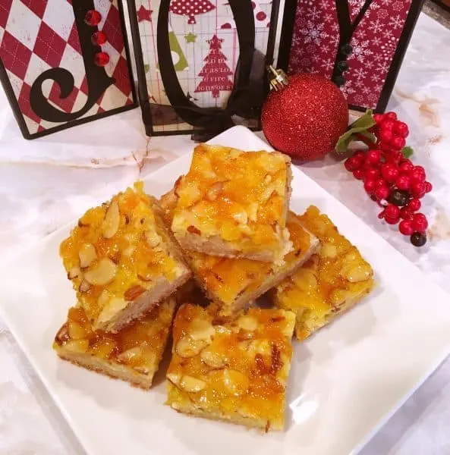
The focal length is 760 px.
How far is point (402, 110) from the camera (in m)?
0.520
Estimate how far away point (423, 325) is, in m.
0.391
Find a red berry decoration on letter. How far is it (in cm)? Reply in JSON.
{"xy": [389, 171], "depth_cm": 44.8}
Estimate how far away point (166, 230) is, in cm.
39.3
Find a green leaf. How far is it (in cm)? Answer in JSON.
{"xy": [357, 130], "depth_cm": 45.0}
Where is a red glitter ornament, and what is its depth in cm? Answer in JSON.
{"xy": [304, 116], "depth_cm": 44.2}
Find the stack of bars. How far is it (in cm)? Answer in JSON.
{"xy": [220, 294], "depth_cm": 37.3}
